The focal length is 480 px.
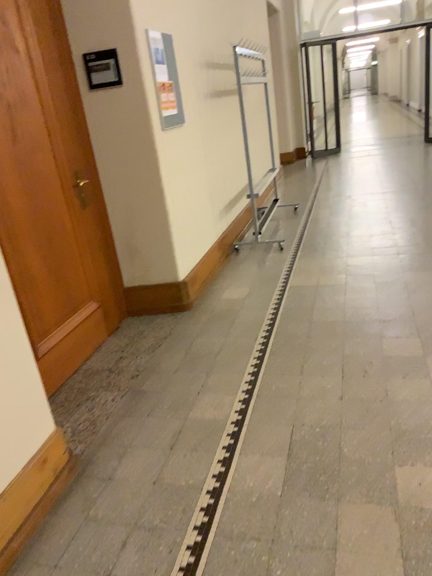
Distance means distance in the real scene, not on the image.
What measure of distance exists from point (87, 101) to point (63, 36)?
38 centimetres

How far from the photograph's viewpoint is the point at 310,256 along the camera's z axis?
416 cm

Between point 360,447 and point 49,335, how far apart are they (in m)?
1.69

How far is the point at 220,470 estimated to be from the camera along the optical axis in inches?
74.9

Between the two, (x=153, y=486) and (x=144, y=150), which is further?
(x=144, y=150)

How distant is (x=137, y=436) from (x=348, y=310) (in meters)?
1.60

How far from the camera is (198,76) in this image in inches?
156

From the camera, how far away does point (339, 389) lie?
231 centimetres

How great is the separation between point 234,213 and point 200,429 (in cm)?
301

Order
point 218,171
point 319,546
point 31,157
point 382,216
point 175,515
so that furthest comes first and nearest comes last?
point 382,216
point 218,171
point 31,157
point 175,515
point 319,546

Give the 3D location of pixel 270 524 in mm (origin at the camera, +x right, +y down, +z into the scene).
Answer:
(188, 830, 1640)

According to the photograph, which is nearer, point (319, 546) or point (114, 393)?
point (319, 546)

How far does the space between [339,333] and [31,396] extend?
5.78 ft

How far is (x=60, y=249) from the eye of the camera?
275 cm

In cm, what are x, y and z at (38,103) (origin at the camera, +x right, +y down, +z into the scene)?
(-95, -95, 257)

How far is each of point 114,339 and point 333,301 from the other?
148 centimetres

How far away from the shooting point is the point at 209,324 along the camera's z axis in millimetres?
3184

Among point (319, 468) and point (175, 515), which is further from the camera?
point (319, 468)

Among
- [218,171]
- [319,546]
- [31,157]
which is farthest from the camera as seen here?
[218,171]

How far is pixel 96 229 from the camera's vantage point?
3.14 meters

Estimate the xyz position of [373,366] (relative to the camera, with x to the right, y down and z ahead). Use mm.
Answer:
(811, 435, 2451)

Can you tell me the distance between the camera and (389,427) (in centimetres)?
200

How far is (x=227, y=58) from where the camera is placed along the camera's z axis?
463 cm
